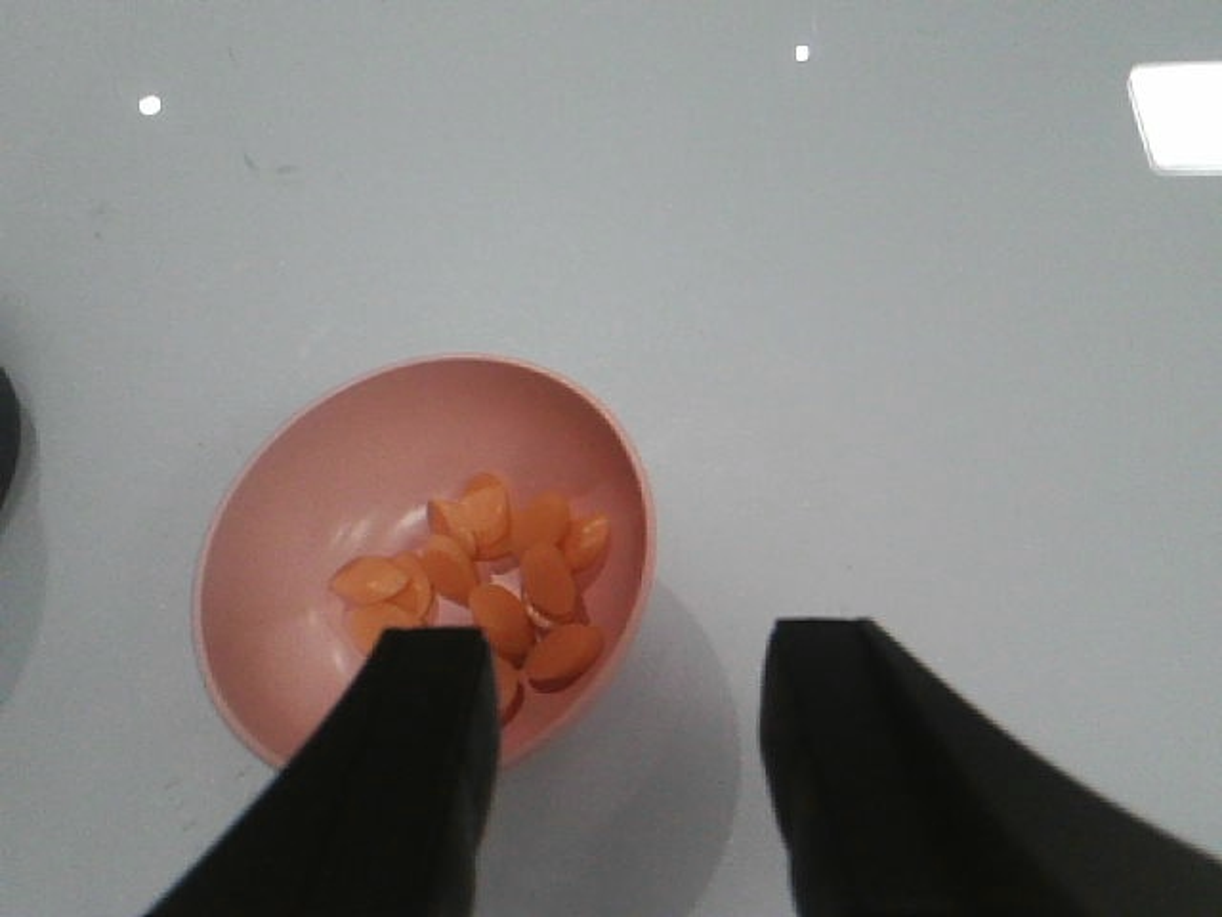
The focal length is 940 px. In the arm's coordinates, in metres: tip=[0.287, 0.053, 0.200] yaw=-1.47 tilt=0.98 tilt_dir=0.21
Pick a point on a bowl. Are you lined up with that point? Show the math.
Bowl: at (337, 488)
Spot straight below the gripper: below the image
Error right in the image ≈ -0.121 m
Error up in the image ≈ 0.130 m
Image right, in the arm's axes = (cos(yaw), sin(yaw)) = (cos(-1.47), sin(-1.47)) = (0.101, -0.995)
Image up, in the arm's axes = (-sin(yaw), cos(yaw)) = (0.995, 0.101)
Move = error right × image right + error up × image up = -0.121 × (0.101, -0.995) + 0.130 × (0.995, 0.101) = (0.117, 0.134) m
New position = tip + move = (0.287, 0.053) + (0.117, 0.134) = (0.404, 0.187) m
Length of the move = √(0.117² + 0.134²) = 0.178 m
Lined up (within 0.02 m)? 0.178 ≥ 0.02, so no
